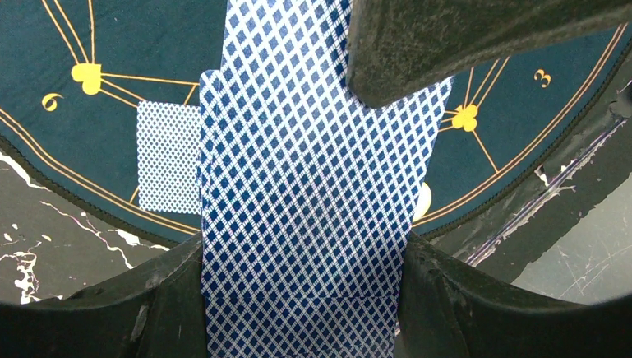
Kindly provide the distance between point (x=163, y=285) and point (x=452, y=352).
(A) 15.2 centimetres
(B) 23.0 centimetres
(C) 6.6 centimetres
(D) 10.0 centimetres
C
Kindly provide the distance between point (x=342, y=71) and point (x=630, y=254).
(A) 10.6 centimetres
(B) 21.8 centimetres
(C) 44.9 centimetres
C
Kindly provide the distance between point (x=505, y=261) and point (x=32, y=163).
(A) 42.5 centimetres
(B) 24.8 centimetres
A
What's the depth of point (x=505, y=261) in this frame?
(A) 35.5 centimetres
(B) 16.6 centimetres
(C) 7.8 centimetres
A
